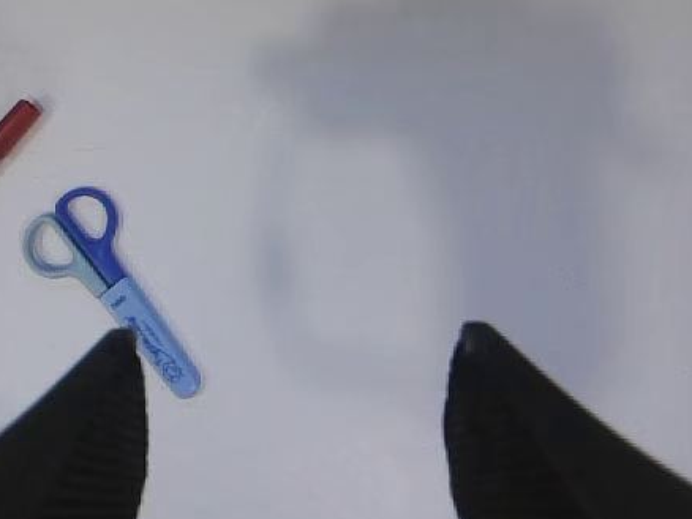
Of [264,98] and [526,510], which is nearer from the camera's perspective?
[526,510]

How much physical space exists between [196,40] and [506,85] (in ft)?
0.524

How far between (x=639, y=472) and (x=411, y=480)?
1.037ft

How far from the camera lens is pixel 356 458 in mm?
390

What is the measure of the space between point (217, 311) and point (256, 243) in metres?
0.040

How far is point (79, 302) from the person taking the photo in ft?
1.319

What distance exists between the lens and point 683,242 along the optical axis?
0.373m

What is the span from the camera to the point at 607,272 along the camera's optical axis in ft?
1.235

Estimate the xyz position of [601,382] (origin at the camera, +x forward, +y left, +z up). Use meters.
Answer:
(0.378, -0.118, -0.056)

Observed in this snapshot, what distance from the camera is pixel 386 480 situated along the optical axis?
389mm

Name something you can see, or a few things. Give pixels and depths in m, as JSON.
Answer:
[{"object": "blue scissors", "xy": [105, 284], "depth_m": 0.394}]

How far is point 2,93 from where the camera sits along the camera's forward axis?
1.329 feet

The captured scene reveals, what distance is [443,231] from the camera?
0.383 metres

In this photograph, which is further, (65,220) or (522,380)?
(65,220)

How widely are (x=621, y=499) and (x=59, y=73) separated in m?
0.390

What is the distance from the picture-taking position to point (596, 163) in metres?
0.376

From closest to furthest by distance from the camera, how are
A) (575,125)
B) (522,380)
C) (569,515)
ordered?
(569,515) < (522,380) < (575,125)

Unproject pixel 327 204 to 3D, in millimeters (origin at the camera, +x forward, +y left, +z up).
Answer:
(389, 9, 28)
